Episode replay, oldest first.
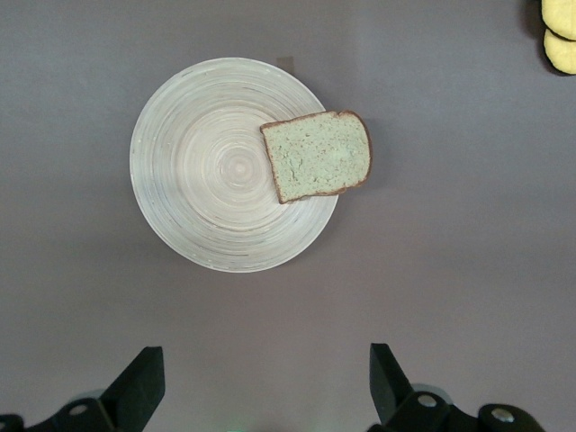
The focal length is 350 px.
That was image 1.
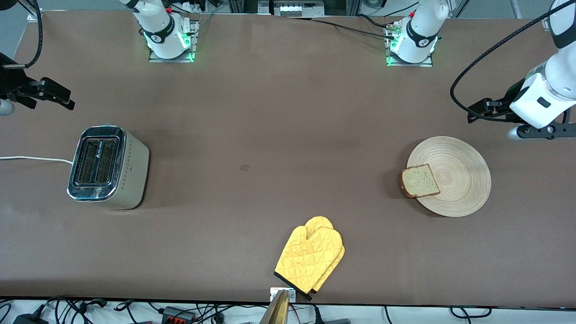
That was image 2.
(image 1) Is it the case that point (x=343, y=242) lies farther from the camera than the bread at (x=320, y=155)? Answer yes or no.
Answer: yes
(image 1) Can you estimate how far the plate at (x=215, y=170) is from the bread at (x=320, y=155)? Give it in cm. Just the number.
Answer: 16
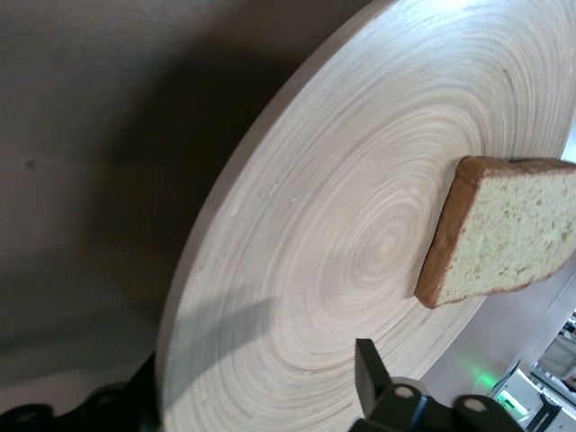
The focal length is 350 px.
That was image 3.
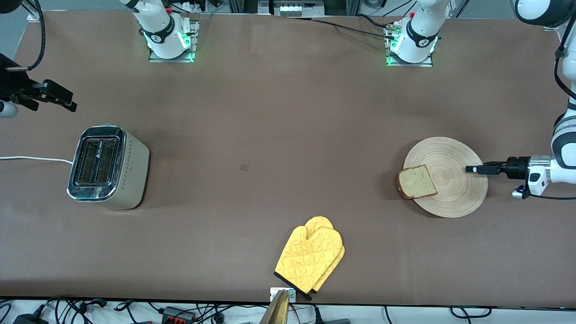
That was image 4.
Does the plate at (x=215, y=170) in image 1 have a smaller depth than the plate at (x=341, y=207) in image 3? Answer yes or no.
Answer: no
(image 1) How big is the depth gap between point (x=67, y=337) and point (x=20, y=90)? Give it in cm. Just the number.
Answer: 10
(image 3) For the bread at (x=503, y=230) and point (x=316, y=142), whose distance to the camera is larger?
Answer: bread at (x=503, y=230)
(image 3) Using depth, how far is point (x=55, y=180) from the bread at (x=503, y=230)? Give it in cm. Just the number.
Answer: 24
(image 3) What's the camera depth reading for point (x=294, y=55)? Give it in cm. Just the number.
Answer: 13
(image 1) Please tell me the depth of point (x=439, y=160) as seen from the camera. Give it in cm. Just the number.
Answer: 52
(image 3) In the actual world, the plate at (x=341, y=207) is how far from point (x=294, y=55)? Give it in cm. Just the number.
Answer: 6
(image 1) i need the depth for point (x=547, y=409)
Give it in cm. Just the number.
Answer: 62
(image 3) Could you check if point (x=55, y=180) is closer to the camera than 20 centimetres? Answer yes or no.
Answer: yes
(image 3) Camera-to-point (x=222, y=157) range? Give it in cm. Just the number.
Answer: 14
